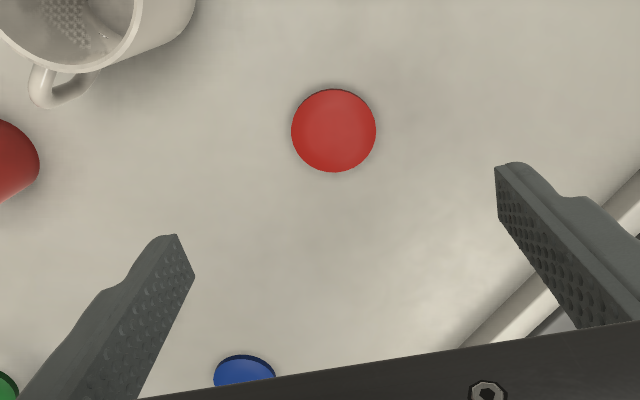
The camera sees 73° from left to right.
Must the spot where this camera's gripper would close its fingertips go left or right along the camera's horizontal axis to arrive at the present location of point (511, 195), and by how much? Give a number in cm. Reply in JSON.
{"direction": "right", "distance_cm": 5.1}

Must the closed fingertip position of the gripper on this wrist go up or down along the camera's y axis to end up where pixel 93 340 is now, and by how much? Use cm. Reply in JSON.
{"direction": "down", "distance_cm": 2.6}

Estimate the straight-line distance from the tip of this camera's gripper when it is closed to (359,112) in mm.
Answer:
170

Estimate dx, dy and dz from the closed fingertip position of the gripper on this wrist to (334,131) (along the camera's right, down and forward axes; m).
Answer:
(0.006, -0.058, 0.158)

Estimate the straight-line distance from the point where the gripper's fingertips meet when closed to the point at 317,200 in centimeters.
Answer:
19.4

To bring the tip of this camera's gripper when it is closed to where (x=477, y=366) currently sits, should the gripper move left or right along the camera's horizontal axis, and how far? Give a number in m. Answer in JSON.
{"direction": "right", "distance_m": 0.016}

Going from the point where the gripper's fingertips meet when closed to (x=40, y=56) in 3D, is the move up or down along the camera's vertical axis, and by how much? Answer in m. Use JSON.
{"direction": "up", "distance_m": 0.079}

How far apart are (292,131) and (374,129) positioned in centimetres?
5.9

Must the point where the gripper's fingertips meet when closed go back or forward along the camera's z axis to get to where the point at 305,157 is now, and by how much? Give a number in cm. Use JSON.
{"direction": "forward", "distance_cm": 17.0}

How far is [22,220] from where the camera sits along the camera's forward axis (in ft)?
1.192

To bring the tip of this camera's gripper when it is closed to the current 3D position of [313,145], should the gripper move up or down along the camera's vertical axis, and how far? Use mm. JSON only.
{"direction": "up", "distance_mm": 49}

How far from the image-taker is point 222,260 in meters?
0.374

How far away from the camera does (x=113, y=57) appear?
8.25 inches

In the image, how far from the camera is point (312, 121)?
0.308m

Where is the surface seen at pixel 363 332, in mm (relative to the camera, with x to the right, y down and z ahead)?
(41, 123, 404)

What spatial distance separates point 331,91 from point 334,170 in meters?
0.059

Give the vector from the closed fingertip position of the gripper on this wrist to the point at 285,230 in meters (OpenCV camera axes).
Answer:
(-0.033, 0.016, 0.207)

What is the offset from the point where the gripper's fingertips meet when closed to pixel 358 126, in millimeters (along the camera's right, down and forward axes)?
(23, -61, 156)

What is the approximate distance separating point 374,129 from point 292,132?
59mm

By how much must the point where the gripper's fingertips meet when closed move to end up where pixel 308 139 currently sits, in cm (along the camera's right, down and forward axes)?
(-1.3, -5.3, 16.2)
